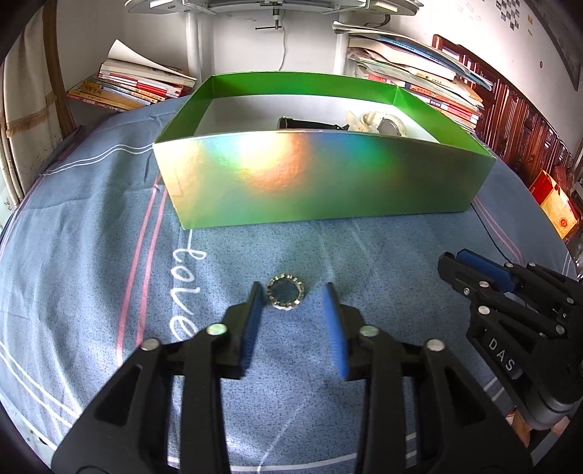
How far off is point (317, 53) from whoever took this picture?
Approx. 44.6 cm.
How far into the scene is point (106, 260), counting from the camera?
Approx. 13.1 cm.
Between point (371, 336) and point (317, 53), what's the distance?
Approx. 62.9 cm.
